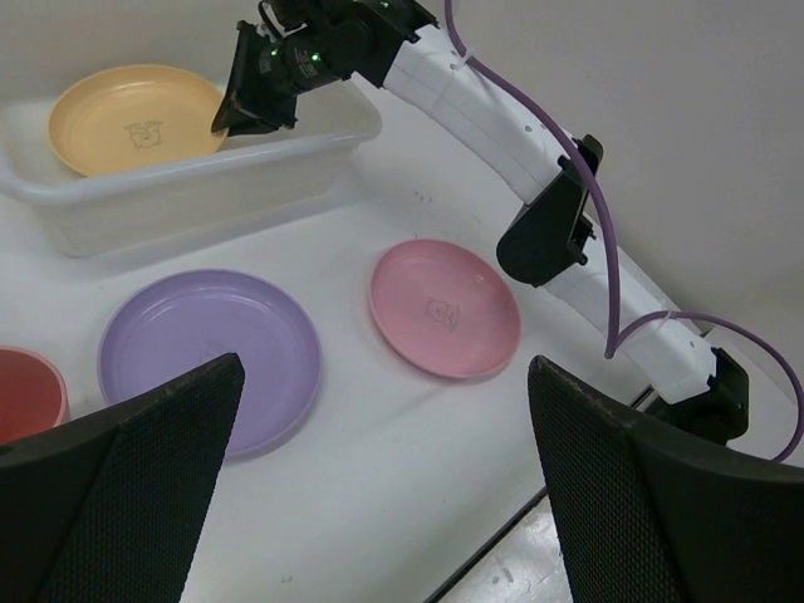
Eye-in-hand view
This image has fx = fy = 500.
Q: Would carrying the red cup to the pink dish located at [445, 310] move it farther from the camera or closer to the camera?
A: farther
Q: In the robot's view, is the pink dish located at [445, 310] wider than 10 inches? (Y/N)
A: N
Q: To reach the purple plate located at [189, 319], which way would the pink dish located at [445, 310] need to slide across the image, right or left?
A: left
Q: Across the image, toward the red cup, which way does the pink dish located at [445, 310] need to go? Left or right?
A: left
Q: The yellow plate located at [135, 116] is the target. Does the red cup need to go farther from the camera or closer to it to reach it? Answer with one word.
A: farther
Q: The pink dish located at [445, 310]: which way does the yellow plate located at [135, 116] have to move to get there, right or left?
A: right
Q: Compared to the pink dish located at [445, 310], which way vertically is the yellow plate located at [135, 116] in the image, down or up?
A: up
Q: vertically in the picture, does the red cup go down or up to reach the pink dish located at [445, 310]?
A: up
